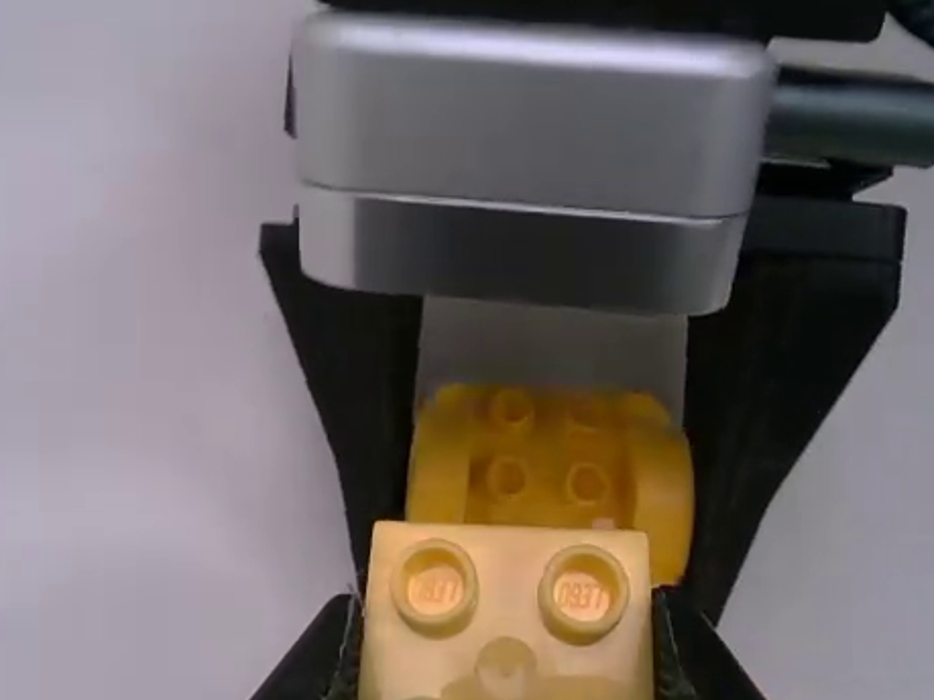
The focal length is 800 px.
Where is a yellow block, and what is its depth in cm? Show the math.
Location: (499, 454)
Endpoints: (415, 428), (693, 500)
Apparent size = sqrt((693 - 415)^2 + (500 - 428)^2) = 287 px
Actual size: about 5.1 cm
Distance from the camera = focal length * actual size / apparent size = 800 * 5.1 / 287 = 14.2 cm
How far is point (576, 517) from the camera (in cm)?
13.7
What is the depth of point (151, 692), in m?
0.161
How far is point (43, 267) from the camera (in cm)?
21.1
